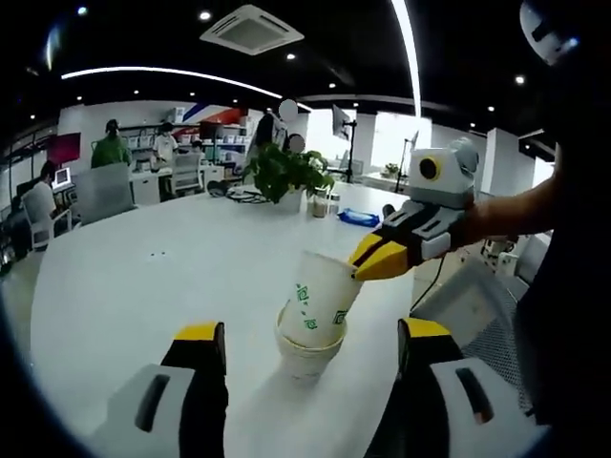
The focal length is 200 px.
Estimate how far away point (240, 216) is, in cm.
78.3
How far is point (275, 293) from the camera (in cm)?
38.2
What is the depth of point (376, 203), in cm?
124.2
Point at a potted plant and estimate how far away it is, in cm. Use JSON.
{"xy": [284, 174], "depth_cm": 75.7}
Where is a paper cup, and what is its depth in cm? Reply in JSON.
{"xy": [323, 295], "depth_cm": 16.0}
